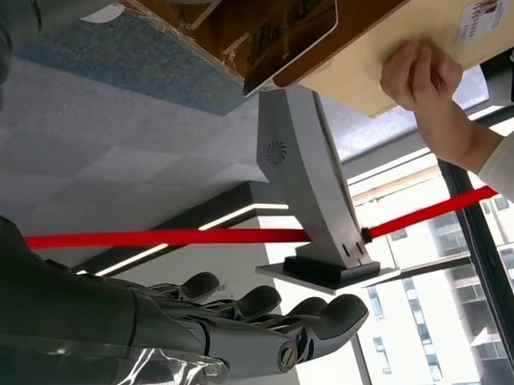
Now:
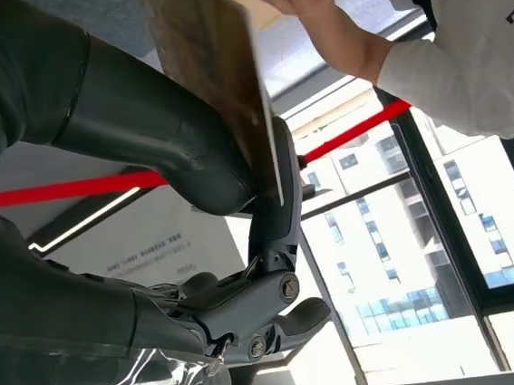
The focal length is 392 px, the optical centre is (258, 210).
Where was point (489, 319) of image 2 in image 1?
out of view
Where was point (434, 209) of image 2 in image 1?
[488, 298]
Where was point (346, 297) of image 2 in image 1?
[380, 377]
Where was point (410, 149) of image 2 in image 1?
[472, 231]
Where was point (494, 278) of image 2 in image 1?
out of view
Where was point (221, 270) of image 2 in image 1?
hidden
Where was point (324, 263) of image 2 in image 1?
[361, 335]
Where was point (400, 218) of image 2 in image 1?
[448, 301]
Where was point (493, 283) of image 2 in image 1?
out of view
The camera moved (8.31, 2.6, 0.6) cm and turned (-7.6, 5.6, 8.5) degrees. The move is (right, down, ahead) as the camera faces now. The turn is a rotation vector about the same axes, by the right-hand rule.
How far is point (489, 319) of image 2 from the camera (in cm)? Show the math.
In image 1: out of view, so can't triangulate
Depth by eye ≈ 342.5 cm
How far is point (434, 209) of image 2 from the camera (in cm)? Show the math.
In image 1: (488, 298)
Lens distortion: small
Corrected for the turn = (488, 298) rotated by (7.6, -5.6, -8.5) degrees = (442, 212)
Disparity in x = 442 - 434 = 8 px, too small to triangulate
Depth by eye ≈ 344.1 cm
